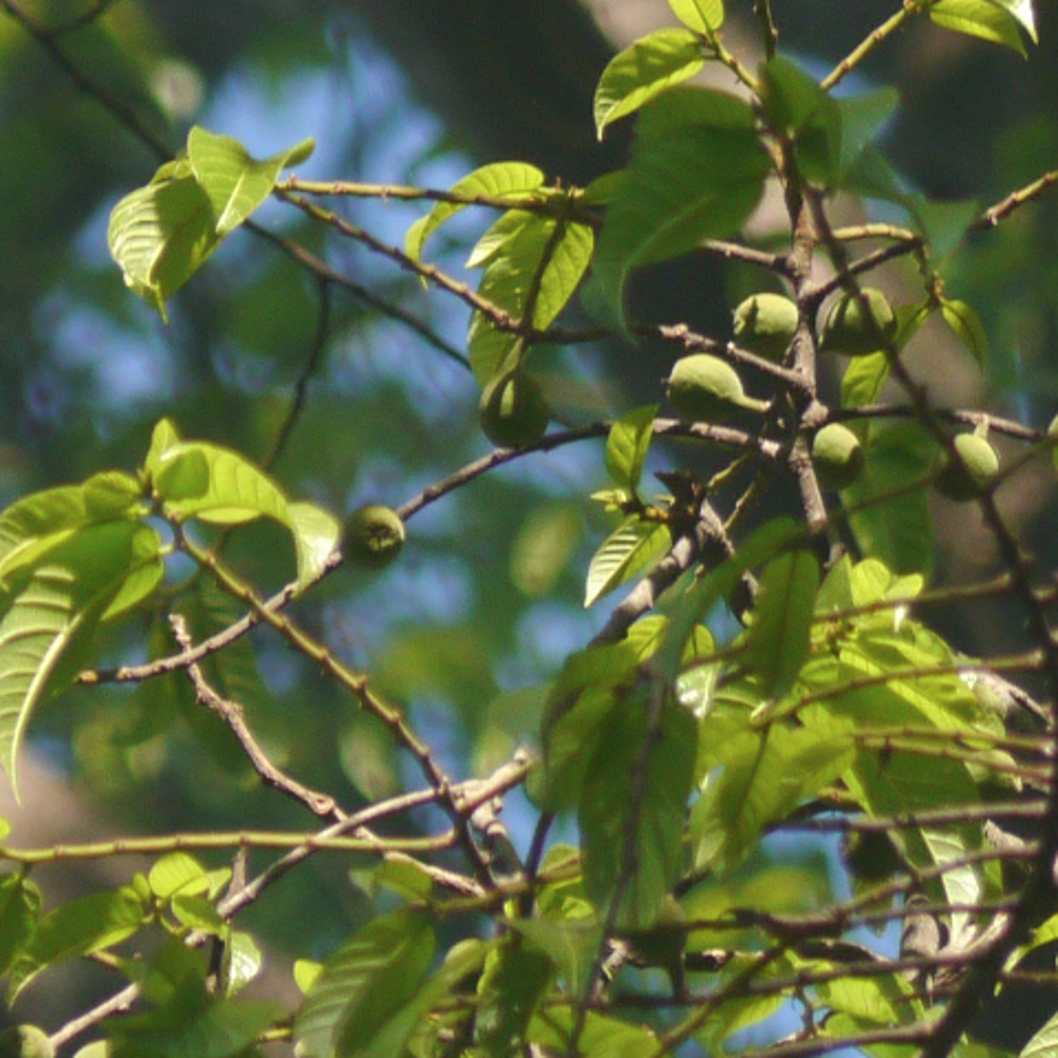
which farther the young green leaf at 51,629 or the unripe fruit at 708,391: The unripe fruit
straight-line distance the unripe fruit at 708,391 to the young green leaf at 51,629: 22.5 centimetres
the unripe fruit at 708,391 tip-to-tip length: 3.1 centimetres
